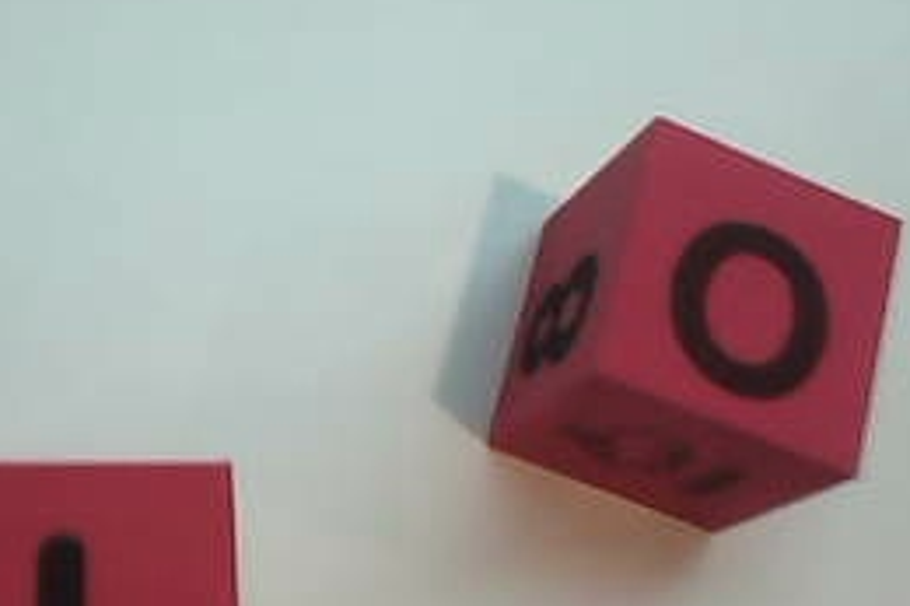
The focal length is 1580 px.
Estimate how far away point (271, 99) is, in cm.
31.5
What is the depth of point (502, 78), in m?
0.332
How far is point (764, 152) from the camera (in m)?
0.346
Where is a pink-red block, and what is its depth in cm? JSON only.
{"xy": [705, 306], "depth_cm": 27.0}
